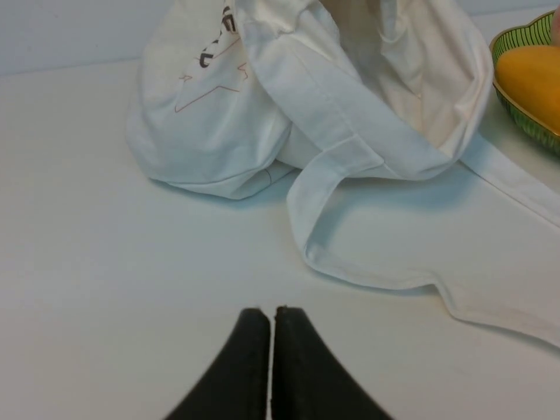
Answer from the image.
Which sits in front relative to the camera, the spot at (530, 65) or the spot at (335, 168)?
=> The spot at (335, 168) sits closer.
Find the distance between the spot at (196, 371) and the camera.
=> Estimated at 286 millimeters.
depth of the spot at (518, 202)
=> Around 365 millimeters.
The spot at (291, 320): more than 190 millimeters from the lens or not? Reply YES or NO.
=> NO
